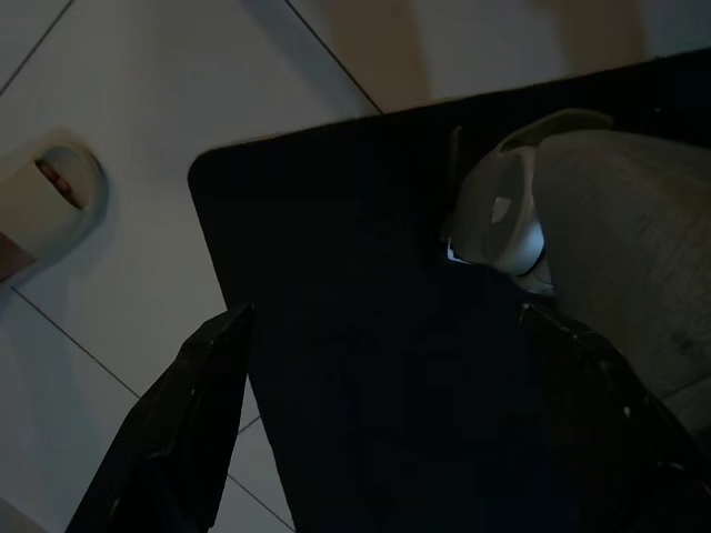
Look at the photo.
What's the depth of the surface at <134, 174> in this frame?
529 mm
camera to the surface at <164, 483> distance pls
66 mm
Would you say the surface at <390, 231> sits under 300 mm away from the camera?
no
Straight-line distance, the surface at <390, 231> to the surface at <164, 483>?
518 mm
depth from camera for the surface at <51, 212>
495 mm
